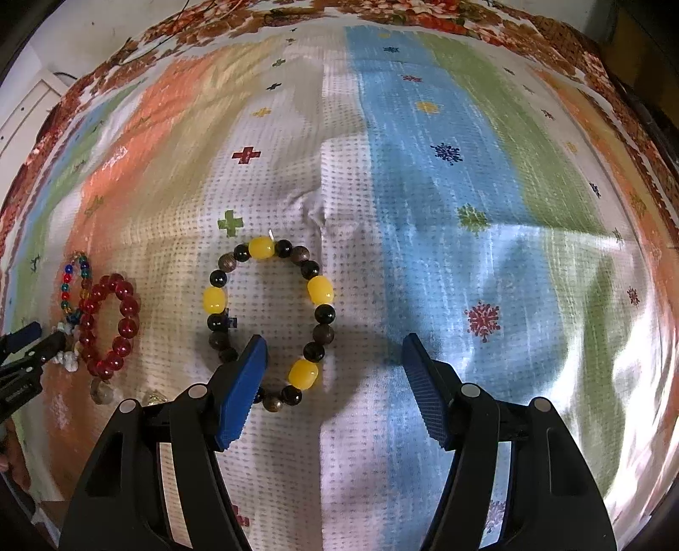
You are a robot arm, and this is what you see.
What's the camera's distance to point (394,63)? 22 centimeters
How far from the camera would you say point (256,435) is? 11 centimeters
Work out how far point (486,249) is from point (439,169). 6 centimeters
